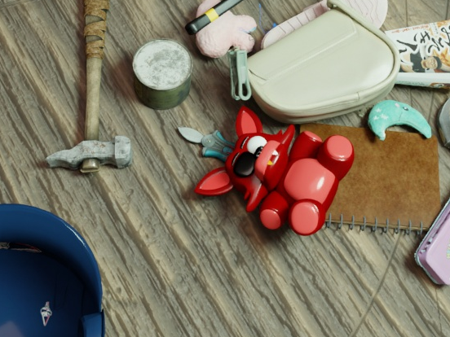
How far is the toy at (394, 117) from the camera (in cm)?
121.3
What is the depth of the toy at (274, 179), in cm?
108.7
